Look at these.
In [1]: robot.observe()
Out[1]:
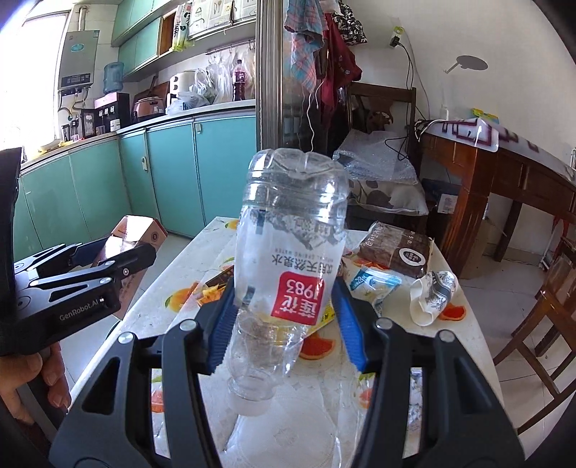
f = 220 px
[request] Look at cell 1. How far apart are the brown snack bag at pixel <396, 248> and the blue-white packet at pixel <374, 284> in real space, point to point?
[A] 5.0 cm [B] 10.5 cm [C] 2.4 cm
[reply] [B] 10.5 cm
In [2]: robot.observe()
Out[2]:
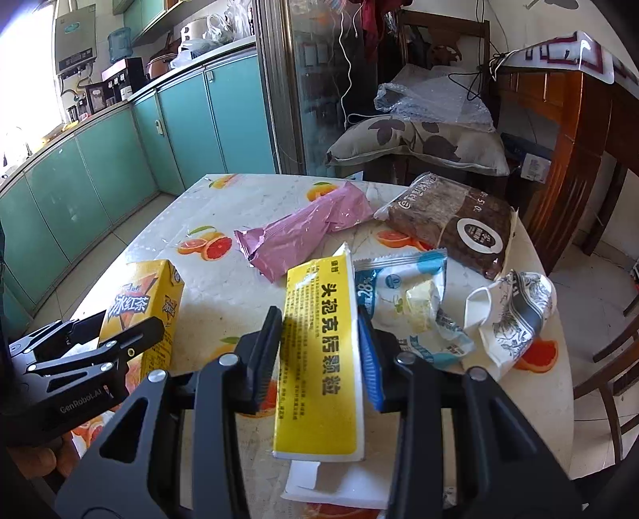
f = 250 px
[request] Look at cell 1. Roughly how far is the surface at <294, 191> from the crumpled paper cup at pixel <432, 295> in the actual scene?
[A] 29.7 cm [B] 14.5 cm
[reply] [A] 29.7 cm
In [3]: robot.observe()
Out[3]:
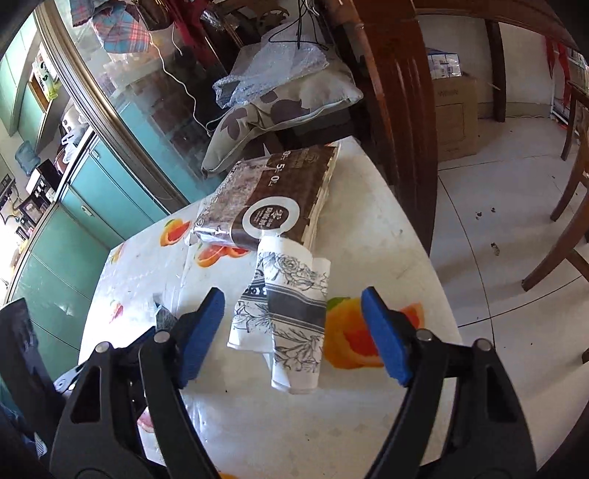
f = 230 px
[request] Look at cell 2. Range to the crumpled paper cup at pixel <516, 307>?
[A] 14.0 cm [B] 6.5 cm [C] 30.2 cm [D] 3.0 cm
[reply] [A] 14.0 cm
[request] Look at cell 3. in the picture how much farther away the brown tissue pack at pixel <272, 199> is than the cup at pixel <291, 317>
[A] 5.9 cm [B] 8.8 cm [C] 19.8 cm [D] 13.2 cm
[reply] [B] 8.8 cm
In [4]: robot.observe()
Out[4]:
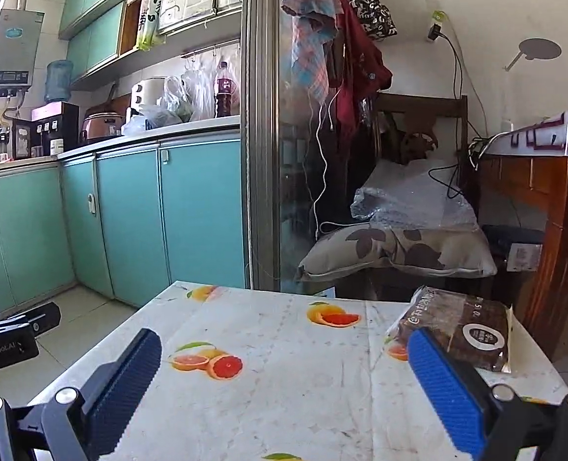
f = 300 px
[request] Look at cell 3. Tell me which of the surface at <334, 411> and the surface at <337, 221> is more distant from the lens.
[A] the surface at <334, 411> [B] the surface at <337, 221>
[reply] [B] the surface at <337, 221>
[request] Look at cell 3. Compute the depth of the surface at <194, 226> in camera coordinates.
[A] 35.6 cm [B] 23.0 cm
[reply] [B] 23.0 cm
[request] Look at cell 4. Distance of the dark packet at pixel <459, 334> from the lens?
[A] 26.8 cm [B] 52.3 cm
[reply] [A] 26.8 cm
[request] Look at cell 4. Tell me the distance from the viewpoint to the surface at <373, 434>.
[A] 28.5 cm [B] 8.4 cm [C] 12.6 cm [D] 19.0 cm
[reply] [D] 19.0 cm
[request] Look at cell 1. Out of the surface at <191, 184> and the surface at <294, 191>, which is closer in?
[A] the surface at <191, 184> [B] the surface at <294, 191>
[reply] [B] the surface at <294, 191>
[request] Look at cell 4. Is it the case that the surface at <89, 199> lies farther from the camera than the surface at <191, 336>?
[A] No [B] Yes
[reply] [B] Yes
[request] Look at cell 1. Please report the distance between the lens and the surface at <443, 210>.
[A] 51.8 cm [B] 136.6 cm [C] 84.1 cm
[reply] [C] 84.1 cm
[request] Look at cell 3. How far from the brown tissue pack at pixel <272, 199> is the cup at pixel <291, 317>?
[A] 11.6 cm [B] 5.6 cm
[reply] [A] 11.6 cm
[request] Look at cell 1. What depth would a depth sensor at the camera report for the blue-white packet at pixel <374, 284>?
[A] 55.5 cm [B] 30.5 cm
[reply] [B] 30.5 cm
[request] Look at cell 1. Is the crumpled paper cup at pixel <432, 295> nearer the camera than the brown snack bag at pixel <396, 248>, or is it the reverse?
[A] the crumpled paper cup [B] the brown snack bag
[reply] [A] the crumpled paper cup
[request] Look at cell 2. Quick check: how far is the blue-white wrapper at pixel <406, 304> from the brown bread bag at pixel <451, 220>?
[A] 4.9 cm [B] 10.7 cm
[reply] [B] 10.7 cm
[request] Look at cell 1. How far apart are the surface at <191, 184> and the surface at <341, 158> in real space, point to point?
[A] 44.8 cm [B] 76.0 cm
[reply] [B] 76.0 cm
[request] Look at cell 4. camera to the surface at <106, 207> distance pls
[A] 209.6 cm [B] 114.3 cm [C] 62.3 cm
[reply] [B] 114.3 cm
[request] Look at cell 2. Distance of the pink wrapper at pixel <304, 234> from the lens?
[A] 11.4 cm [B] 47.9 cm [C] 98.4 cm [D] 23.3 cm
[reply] [D] 23.3 cm
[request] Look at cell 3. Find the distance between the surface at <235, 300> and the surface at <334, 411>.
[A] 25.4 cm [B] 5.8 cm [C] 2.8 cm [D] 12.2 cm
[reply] [D] 12.2 cm
